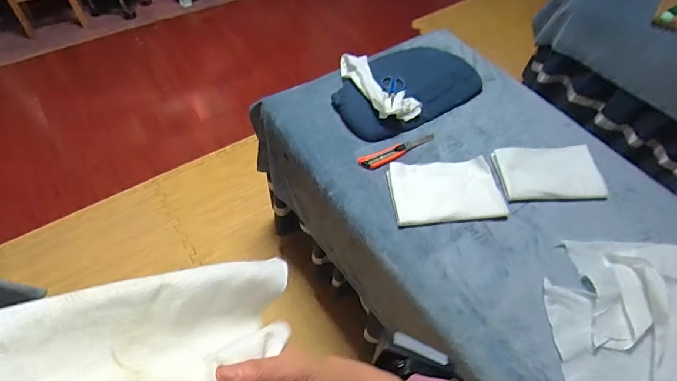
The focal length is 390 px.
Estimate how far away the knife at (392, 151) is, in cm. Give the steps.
Edge pixels: (358, 164), (434, 138)
Real size parallel to the image plane ≈ 19.7 cm
Apparent size = √((434 - 358)² + (164 - 138)²) = 80 px
Depth = focal length · real size / apparent size = 390 · 19.7 / 80 = 96.0 cm
